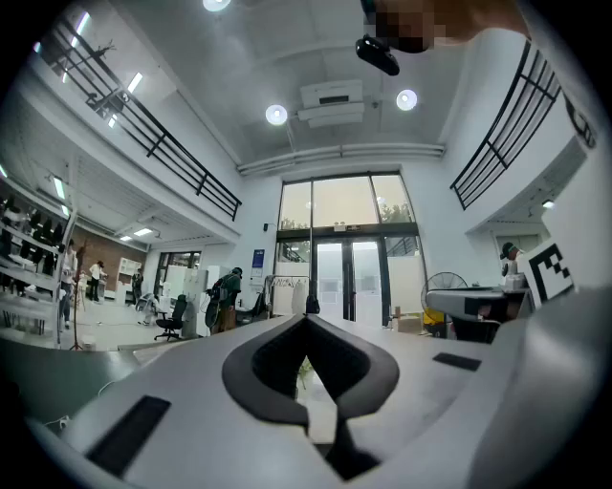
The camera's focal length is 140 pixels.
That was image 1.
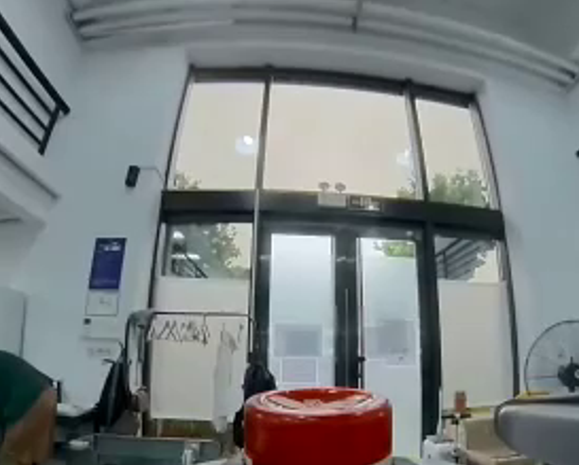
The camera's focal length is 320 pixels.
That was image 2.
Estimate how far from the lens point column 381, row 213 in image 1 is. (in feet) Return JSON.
{"value_ft": 11.0}

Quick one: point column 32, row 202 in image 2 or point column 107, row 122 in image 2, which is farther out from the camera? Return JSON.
{"value": "point column 107, row 122 in image 2"}

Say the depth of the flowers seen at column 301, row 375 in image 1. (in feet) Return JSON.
{"value_ft": 2.1}

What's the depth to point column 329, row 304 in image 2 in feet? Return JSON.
{"value_ft": 9.1}

